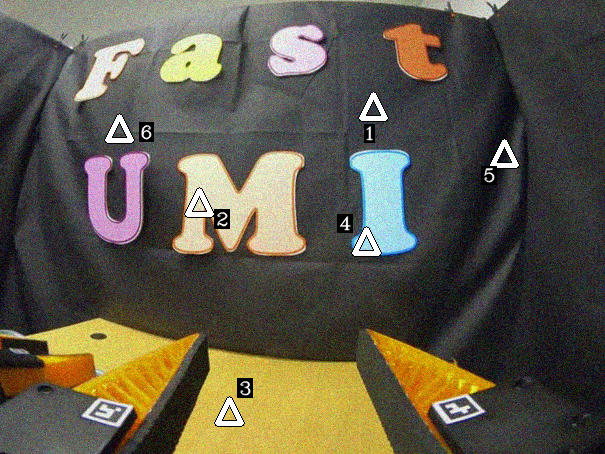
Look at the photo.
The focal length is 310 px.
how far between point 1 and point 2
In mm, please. A straight line from point 1 to point 2 would be 603 mm long.
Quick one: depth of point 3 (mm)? Seen from the camera, point 3 lies at a depth of 506 mm.
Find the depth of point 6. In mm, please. The distance between the camera and point 6 comes out to 832 mm.
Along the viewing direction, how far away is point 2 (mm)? Point 2 is at a depth of 816 mm.
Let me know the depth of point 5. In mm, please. The distance between the camera and point 5 comes out to 759 mm.
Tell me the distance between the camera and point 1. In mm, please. From the lens, point 1 is about 801 mm away.
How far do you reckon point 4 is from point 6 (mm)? Measured in 3D, the distance from point 4 to point 6 is 897 mm.
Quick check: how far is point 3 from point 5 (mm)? The actual distance between point 3 and point 5 is close to 1070 mm.
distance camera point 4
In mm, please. Point 4 is at a depth of 790 mm.
